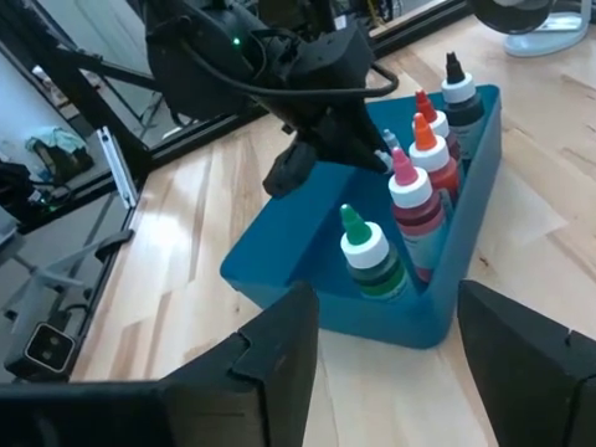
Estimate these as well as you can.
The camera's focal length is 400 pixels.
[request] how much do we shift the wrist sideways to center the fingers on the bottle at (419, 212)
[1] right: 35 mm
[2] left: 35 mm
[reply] [1]
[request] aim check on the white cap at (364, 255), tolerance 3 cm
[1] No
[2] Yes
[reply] [1]
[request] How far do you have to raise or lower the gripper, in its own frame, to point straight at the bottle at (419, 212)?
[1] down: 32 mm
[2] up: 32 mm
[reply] [1]
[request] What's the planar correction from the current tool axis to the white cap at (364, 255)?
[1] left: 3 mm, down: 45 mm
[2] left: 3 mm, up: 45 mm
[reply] [1]
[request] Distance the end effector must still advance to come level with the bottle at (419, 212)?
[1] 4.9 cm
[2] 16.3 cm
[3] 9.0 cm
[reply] [2]
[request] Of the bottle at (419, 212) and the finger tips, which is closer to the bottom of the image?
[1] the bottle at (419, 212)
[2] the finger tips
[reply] [2]
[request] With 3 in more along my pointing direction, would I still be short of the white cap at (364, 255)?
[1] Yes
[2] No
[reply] [1]
